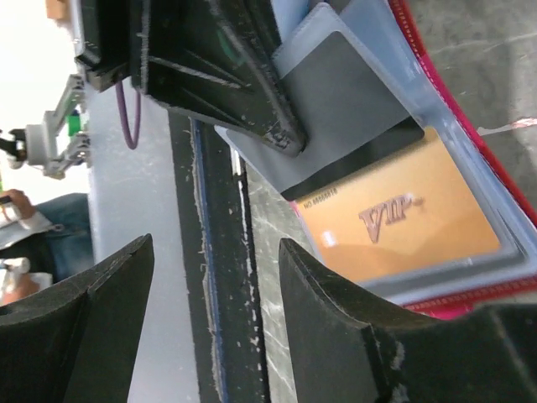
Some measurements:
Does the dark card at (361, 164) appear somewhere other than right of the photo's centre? no
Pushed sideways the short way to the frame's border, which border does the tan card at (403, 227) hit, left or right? right
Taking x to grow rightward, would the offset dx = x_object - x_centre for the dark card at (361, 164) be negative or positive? positive
